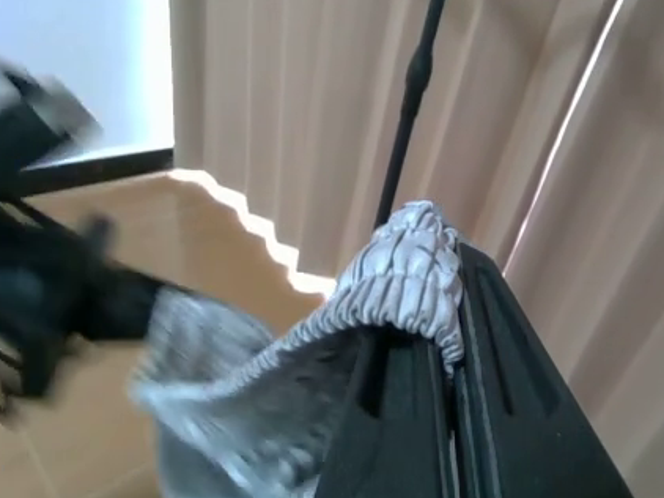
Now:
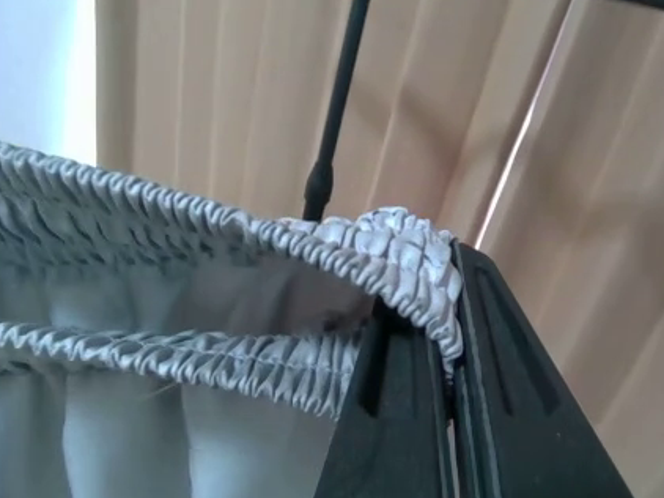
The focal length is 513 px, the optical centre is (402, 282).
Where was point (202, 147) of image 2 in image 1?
[284, 57]
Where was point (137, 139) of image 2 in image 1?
[219, 53]
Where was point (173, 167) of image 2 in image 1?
[256, 79]
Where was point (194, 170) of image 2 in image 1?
[276, 81]
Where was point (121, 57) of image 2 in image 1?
out of view
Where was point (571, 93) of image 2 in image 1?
out of view
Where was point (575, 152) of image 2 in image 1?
out of view
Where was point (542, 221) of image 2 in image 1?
[627, 105]
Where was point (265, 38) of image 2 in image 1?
out of view
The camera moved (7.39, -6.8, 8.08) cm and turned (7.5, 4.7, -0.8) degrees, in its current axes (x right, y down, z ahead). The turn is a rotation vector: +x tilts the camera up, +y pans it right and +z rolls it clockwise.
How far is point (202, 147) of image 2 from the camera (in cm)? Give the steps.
Match in image 1: (284, 57)
Lens distortion: small
Without the rotation = (284, 57) rotated by (-7.5, -4.7, 0.8) degrees = (248, 127)
Shift in x = 248 − 202 = 46 px
Pixels from centre = 248 − 402 = -154 px
Depth = (focal length × move right − pixels from centre × move ahead) ÷ shift = (513 × 7.39 − (-154) × 8.08) ÷ 46 = (3791.07 − (-1244.32)) ÷ 46 = 5035.39 ÷ 46 = 109.5 cm
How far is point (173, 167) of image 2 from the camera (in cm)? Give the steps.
Match in image 1: (256, 79)
Lens distortion: small
Without the rotation = (256, 79) rotated by (-7.5, -4.7, 0.8) degrees = (219, 147)
Shift in x = 219 − 173 = 46 px
Pixels from centre = 219 − 402 = -183 px
Depth = (focal length × move right − pixels from centre × move ahead) ÷ shift = (513 × 7.39 − (-183) × 8.08) ÷ 46 = (3791.07 − (-1478.64)) ÷ 46 = 5269.71 ÷ 46 = 114.6 cm
